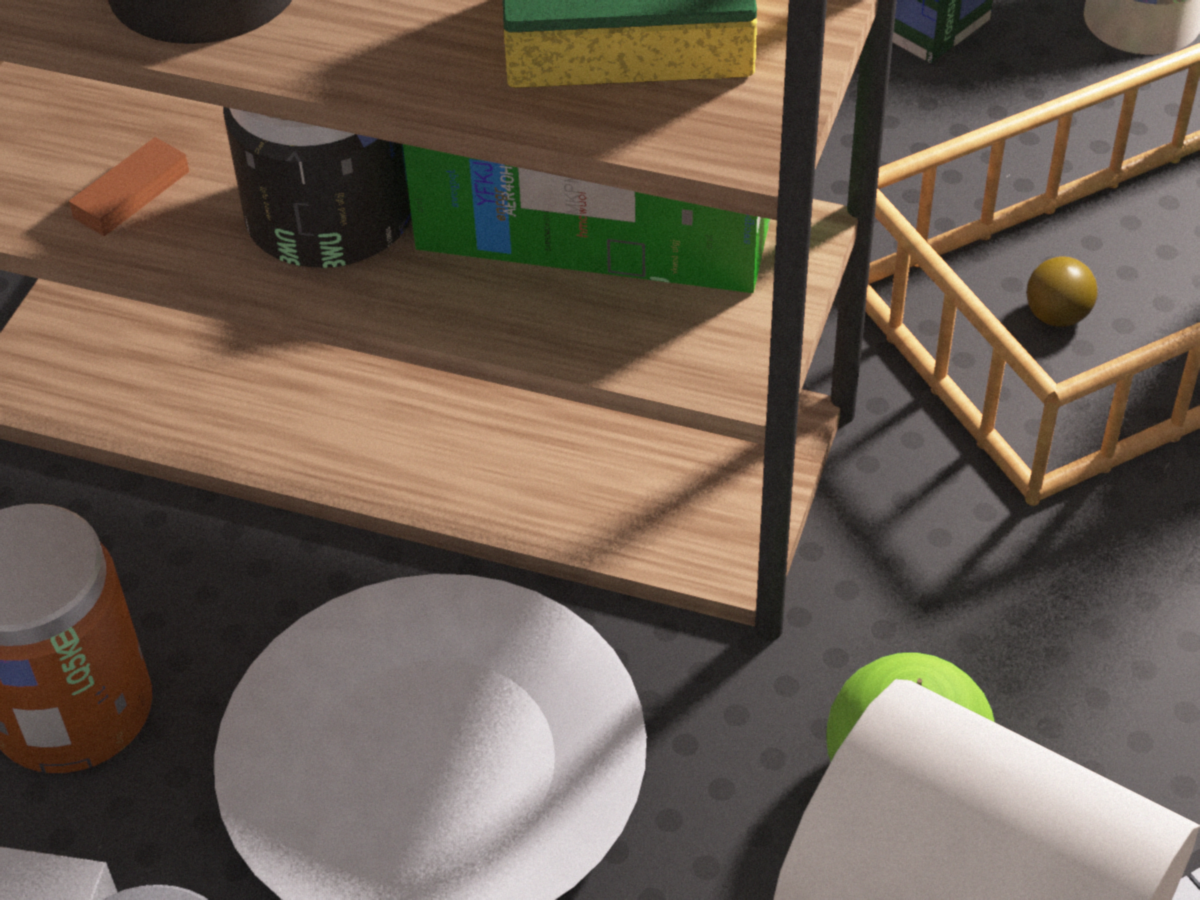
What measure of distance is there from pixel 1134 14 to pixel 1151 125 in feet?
0.258

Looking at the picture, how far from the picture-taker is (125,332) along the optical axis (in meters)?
1.240

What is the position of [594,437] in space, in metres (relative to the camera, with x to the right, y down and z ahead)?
(-0.003, -0.007, 1.180)

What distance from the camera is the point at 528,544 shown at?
1133 mm

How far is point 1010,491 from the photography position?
116.6cm

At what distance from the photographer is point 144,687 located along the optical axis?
106.7 cm

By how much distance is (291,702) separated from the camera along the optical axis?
107.4cm

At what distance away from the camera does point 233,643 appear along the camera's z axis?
111.2 cm

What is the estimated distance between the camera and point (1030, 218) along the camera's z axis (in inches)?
51.35

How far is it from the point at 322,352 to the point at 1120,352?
0.453m

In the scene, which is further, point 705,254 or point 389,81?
point 705,254

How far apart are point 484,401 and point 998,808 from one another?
0.747 meters

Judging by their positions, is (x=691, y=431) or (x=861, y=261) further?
(x=691, y=431)

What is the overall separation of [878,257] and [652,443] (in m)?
0.207

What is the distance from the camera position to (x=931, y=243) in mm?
1274

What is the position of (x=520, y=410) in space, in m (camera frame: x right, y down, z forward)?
(-0.044, -0.022, 1.194)

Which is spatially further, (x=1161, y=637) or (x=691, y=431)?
(x=691, y=431)
